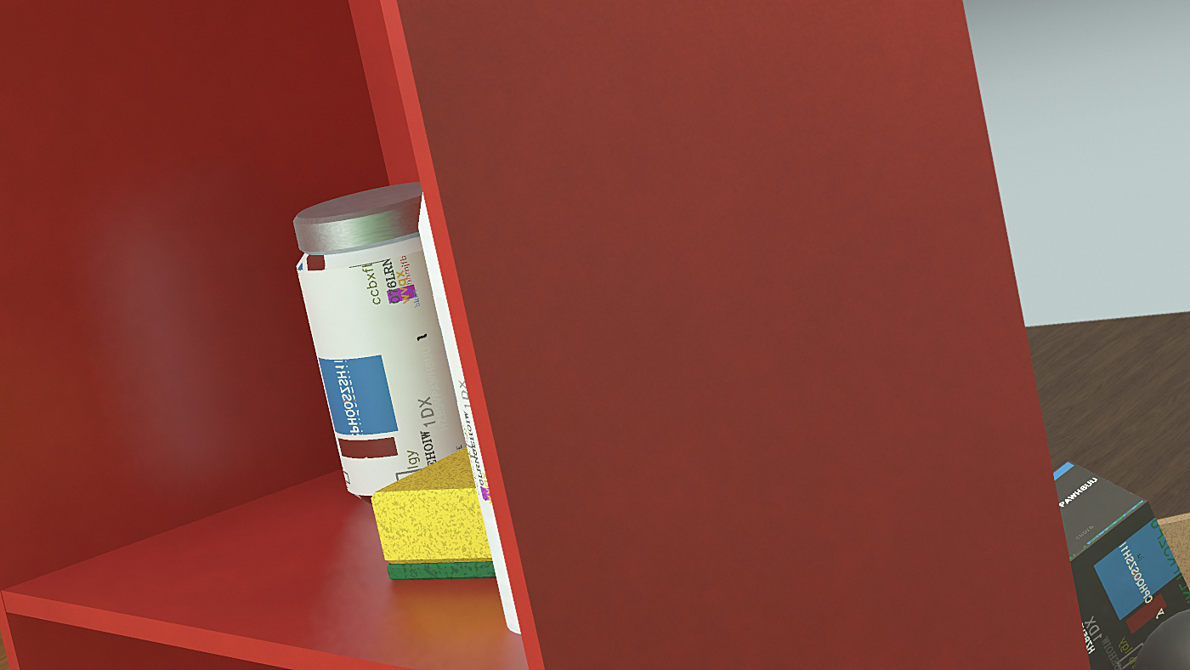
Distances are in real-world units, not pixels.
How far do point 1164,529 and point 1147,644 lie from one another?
27.6 cm

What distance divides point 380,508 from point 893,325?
214 millimetres

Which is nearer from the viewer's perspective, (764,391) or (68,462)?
(764,391)

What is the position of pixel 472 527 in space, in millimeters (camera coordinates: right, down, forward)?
(-43, 68, 1225)

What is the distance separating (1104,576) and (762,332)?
0.549m

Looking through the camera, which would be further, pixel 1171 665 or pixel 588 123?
pixel 1171 665

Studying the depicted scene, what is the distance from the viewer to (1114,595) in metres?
1.623

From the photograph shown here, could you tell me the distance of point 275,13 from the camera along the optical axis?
1442 mm

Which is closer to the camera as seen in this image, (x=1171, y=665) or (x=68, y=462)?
(x=68, y=462)

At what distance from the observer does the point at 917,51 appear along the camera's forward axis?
114.8 centimetres

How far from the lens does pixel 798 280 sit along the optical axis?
1.121 metres

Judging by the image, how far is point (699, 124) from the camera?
1095mm

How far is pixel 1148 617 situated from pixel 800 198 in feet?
1.899

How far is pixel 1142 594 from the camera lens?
1.630 meters

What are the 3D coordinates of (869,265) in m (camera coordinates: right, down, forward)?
(0.090, -0.023, 1.138)

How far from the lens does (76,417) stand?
4.570 ft

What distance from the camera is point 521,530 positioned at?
3.475 feet
